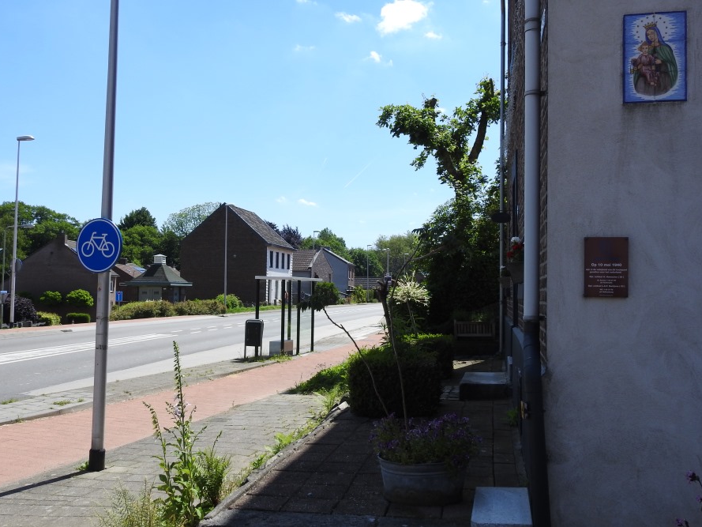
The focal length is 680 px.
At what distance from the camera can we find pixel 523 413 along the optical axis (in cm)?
425

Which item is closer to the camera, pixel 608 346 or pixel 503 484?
pixel 608 346

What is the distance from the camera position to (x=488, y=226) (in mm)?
18404

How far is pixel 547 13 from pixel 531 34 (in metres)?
0.33

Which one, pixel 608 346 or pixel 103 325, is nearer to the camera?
pixel 608 346

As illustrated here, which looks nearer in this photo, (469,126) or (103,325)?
(103,325)

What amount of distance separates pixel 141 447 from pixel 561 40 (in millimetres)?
6133

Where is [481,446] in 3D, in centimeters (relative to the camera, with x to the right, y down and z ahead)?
(122, 172, 637)

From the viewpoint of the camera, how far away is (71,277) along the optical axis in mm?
55794

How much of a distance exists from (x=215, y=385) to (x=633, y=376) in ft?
33.5

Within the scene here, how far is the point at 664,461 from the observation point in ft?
13.6

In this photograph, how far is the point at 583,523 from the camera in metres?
4.21

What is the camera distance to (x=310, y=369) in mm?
16024

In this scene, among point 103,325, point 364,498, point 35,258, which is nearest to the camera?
point 364,498

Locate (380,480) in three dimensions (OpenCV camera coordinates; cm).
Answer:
(23, 171, 533)

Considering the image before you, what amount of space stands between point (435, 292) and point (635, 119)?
1426 centimetres

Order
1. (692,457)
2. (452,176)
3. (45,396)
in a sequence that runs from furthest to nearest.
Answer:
1. (452,176)
2. (45,396)
3. (692,457)

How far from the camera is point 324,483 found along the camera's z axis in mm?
5288

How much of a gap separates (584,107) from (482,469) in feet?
9.86

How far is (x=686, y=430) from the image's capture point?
4.13 m

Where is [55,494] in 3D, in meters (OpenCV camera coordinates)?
(-2.52, 1.97, 5.75)

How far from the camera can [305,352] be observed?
68.2 ft

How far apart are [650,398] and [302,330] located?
1807 centimetres
